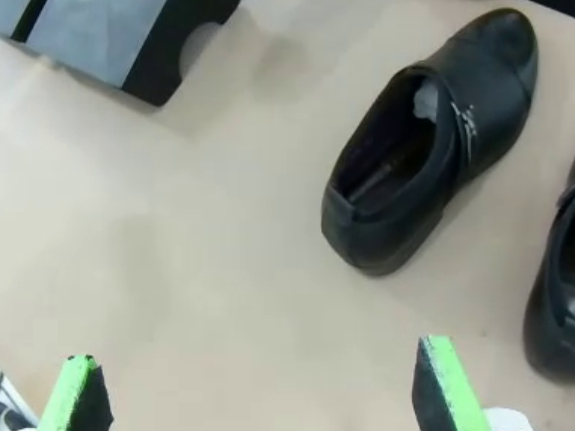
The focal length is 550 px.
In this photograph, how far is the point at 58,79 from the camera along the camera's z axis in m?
0.650

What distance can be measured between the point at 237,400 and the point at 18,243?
0.318m

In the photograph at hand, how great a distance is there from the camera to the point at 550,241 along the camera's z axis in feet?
1.010

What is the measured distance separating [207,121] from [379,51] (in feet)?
0.594

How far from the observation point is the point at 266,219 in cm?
46.8

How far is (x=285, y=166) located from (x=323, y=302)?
0.130 meters

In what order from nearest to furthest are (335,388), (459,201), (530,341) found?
(530,341) → (335,388) → (459,201)

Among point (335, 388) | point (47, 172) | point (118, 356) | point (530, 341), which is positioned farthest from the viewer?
point (47, 172)

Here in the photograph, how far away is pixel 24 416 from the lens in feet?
2.032

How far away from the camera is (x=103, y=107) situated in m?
0.595

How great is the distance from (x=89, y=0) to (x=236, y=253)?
13.75 inches

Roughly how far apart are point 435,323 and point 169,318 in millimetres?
222

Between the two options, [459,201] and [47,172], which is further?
[47,172]

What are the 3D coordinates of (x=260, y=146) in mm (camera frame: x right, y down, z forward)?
(-25, -63, 501)

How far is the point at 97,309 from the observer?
48.7 cm

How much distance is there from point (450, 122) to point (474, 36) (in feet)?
0.420

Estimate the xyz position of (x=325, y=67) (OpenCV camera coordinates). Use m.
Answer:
(0.037, -0.143, 0.514)

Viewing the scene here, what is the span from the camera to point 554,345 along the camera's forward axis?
297 millimetres

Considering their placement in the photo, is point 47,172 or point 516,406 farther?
point 47,172

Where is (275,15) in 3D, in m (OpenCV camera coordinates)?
(-0.011, -0.215, 0.563)

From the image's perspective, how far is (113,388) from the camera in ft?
1.471

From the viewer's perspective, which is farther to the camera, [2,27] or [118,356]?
[2,27]

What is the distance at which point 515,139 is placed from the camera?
417 millimetres
